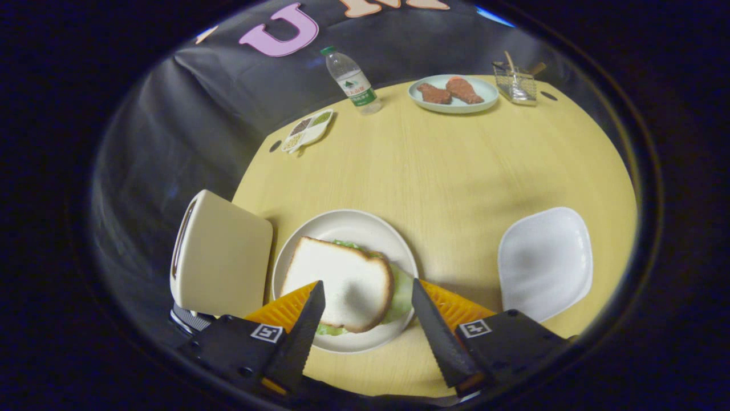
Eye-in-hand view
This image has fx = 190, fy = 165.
**Question:** Estimate the camera's range to the plate at (347, 223). Answer in cm.
**Answer:** 25.5 cm

**Question:** Give me the range from the camera to point (251, 201). Answer in cm.
**Answer:** 44.6 cm

**Question:** How do point (224, 173) and point (445, 239) compare, which is closer to the camera?
**Answer:** Point (445, 239)

**Question:** Now determine: point (353, 107) or point (266, 143), which is farther from the camera?
**Answer:** Point (266, 143)

**Question:** What's the depth of point (383, 218) in this frame, in cm?
**Answer:** 25.5 cm

**Question:** distance point (377, 335) and the plate at (347, 223)
Answer in cm.
**Answer:** 17.0 cm

**Question:** Depth estimate for point (377, 335), please. Answer in cm.
**Answer:** 16.8 cm

**Question:** how far is it point (445, 239) to point (266, 143)
Answer in cm.
**Answer:** 75.5 cm

